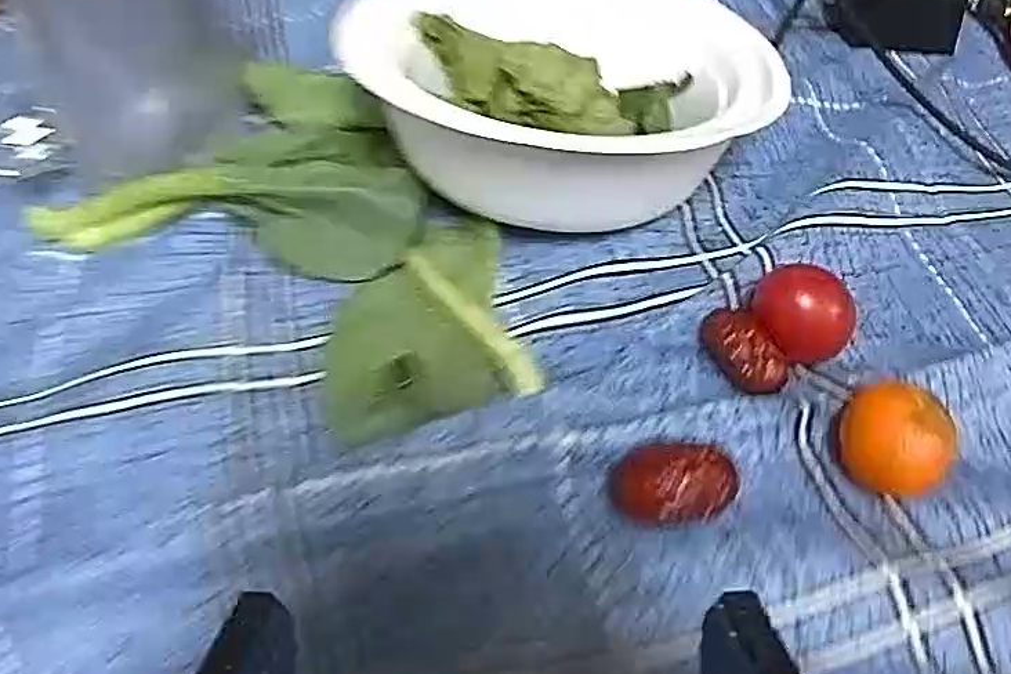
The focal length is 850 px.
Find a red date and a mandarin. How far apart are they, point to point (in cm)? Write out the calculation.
Red date: pixel (677, 482), depth ≈ 20.4 cm
Mandarin: pixel (898, 438), depth ≈ 20.2 cm
Offset across the image ≈ 6.0 cm
Depth offset = 20.4 - 20.2 = 0.2 cm
Distance = √(offset across the image² + depth offset²) = √(6.0² + 0.2²) = 6.0 cm
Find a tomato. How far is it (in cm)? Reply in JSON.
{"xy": [804, 314], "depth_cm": 23.0}
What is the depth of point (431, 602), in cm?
19.9
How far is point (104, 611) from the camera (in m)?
0.197
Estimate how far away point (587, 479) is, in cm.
21.9
